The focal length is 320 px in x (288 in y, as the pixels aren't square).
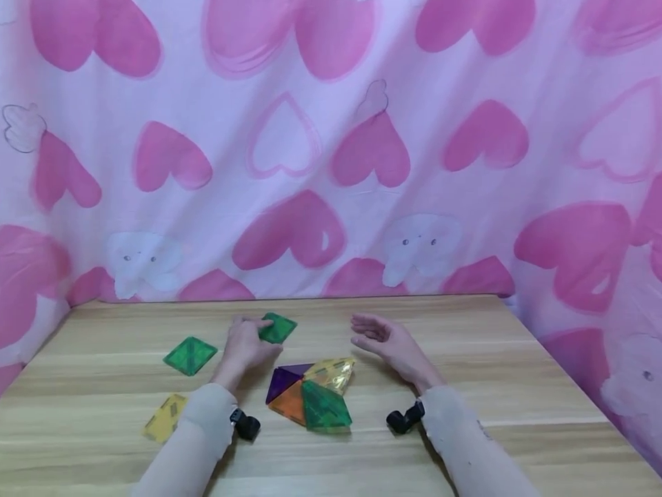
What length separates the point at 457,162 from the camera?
0.660 m

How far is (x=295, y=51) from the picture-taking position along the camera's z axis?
506mm

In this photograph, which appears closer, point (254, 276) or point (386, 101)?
point (386, 101)

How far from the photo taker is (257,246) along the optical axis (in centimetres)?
67.2

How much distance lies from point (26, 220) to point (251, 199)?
1.270 ft

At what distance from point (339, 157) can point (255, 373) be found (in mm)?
470

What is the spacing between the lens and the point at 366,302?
30.55 inches

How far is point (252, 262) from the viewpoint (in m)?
0.690

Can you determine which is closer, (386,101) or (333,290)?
(386,101)

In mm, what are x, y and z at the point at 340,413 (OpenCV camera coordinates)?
(13, 280, 498)

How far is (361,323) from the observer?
66.8 cm

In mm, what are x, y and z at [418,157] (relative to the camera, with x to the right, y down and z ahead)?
(165, -194, 642)

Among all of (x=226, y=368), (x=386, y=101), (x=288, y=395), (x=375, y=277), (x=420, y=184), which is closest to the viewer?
(x=226, y=368)

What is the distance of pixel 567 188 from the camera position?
693 mm

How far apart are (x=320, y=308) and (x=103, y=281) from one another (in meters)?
0.495

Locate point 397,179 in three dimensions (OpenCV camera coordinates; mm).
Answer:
(128, -151, 658)

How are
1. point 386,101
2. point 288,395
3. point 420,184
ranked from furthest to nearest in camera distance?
point 420,184, point 386,101, point 288,395

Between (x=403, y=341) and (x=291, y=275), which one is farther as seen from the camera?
(x=291, y=275)

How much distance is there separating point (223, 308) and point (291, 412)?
31.9 centimetres

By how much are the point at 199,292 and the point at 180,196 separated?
25.9cm

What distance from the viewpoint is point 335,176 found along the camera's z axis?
64.1cm

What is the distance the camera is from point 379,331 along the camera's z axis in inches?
26.58

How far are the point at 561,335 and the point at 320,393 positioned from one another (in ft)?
1.668
